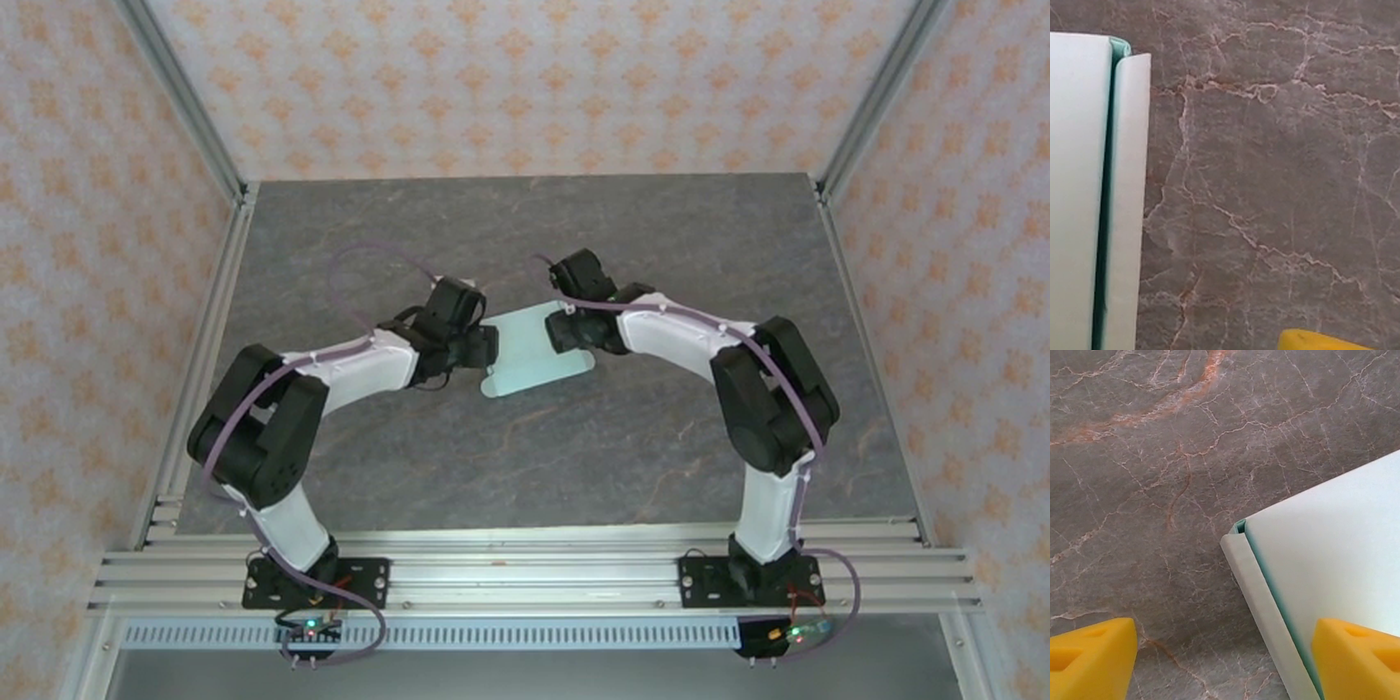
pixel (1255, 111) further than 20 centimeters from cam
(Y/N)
N

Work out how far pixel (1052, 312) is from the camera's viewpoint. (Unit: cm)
approx. 9.4 centimeters

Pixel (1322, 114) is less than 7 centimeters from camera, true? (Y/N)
N

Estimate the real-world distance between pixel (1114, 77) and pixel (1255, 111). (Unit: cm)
approx. 5.6 centimeters

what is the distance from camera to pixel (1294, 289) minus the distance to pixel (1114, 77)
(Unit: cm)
approx. 4.6 centimeters

